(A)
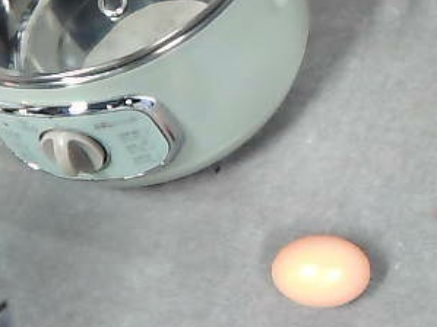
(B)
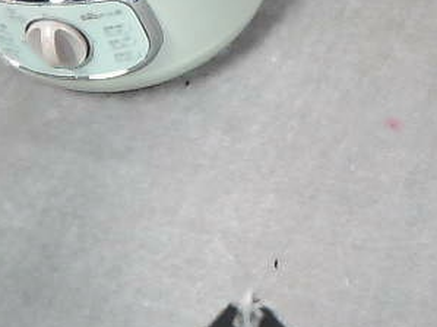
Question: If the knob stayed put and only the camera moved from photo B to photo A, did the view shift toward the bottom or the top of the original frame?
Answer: The top.

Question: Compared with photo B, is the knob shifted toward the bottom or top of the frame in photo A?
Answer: Bottom.

